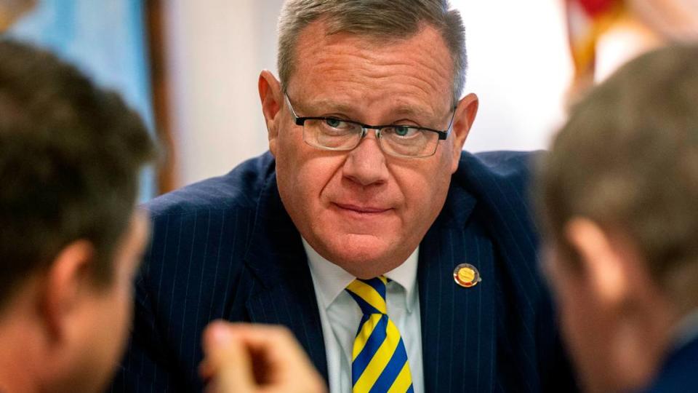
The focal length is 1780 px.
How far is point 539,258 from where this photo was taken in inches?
178

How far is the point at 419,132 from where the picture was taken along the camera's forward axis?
4246 mm

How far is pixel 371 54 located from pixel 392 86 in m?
0.09

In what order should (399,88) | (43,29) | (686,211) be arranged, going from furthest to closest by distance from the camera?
(43,29) > (399,88) > (686,211)

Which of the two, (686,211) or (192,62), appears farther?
(192,62)

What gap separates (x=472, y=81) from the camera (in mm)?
7781

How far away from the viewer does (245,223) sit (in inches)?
177

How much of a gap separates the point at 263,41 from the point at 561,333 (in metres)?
4.84

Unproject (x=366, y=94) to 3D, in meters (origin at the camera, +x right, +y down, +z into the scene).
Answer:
(0.04, -0.23, 4.07)

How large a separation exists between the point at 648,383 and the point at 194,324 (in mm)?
2184

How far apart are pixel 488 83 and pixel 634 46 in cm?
141

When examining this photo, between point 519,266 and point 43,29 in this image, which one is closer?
point 519,266

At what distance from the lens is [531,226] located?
15.2 feet

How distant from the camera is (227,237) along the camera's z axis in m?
4.42

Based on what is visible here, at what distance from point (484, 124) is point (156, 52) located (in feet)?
5.65

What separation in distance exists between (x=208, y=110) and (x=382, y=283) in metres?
4.74

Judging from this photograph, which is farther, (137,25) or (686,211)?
(137,25)

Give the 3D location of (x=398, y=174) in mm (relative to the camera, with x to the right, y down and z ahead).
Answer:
(115, -52, 4160)

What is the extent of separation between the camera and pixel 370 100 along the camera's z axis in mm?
4082

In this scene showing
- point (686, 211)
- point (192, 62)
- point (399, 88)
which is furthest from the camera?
point (192, 62)

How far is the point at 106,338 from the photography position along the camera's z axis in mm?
2355

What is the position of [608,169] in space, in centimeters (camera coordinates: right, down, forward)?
(30, -3, 206)

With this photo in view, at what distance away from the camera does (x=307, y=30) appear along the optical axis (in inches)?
167
